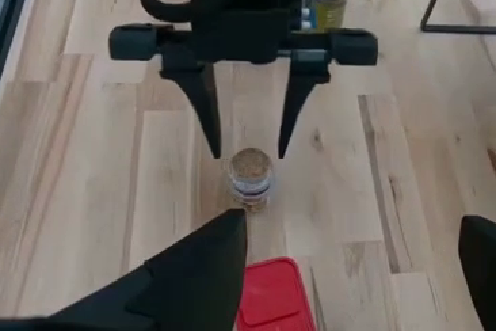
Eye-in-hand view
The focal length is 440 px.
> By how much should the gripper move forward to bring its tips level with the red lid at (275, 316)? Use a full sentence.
Along the gripper's pointing direction, the red lid at (275, 316) lies ahead of the fingertips by 130 millimeters.
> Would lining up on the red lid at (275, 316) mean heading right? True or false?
False
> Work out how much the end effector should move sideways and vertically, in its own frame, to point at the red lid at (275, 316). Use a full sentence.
To line the gripper up with the red lid at (275, 316) in its own frame, it should move 36 millimeters left and 139 millimeters down.
